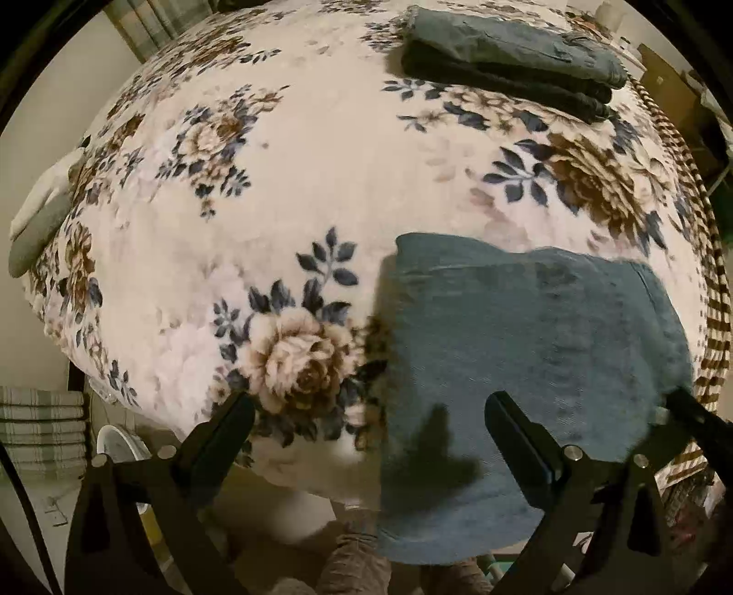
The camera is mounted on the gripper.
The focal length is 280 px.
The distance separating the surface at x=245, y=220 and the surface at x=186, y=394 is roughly 18 cm.
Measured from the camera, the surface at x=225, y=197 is 24 cm away.
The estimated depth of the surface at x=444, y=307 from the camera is 16 cm.
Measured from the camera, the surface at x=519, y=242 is 20 cm away.
